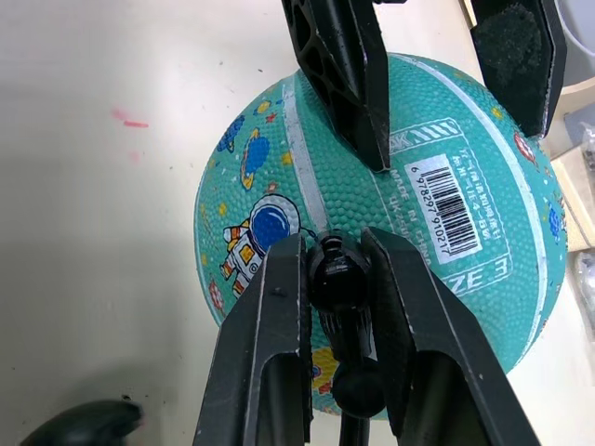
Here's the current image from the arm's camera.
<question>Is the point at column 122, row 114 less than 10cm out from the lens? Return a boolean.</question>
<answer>false</answer>
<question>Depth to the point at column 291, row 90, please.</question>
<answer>about 12.5cm</answer>
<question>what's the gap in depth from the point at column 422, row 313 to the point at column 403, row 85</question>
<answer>about 5.3cm</answer>
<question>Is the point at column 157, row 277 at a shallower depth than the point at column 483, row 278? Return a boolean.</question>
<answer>false</answer>
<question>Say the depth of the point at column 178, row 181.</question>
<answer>about 20.7cm</answer>
